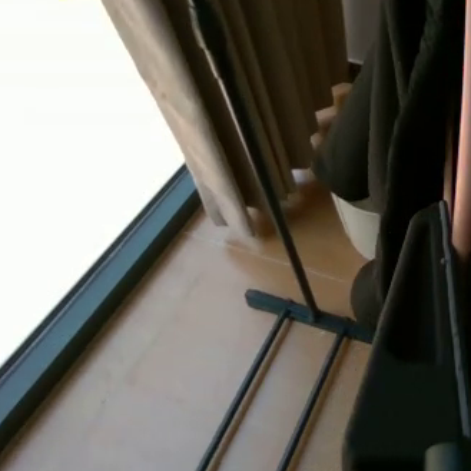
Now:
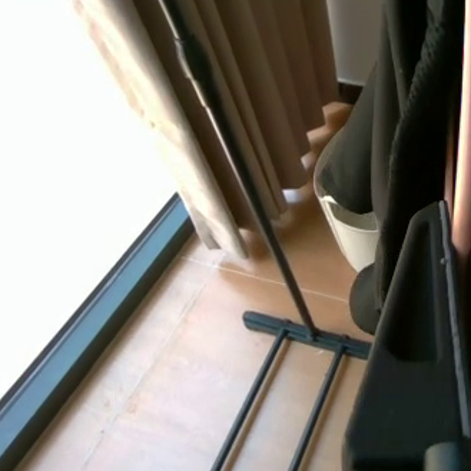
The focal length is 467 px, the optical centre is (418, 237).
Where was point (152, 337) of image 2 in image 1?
[154, 311]
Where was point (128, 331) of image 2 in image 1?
[130, 304]
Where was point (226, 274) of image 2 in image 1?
[232, 251]
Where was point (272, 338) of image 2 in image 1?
[274, 318]
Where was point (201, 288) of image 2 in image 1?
[204, 265]
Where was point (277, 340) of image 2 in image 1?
[278, 319]
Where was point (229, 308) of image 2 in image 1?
[233, 286]
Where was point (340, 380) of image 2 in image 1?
[340, 361]
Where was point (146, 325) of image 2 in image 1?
[149, 299]
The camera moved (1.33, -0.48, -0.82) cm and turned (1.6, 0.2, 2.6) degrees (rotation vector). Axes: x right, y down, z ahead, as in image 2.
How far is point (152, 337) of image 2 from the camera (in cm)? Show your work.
Match in image 1: (154, 311)
Lens distortion: small
With the camera's turn undone = (154, 311) rotated by (-1.6, -0.2, -2.6) degrees = (154, 337)
Parallax in x = 154 - 152 = 2 px, too small to triangulate
Depth by eye ≈ 124.1 cm
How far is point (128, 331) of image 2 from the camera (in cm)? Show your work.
Match in image 1: (130, 304)
Lens distortion: small
With the camera's turn undone = (130, 304) rotated by (-1.6, -0.2, -2.6) degrees = (130, 331)
Parallax in x = 130 - 128 = 2 px, too small to triangulate
Depth by eye ≈ 125.4 cm
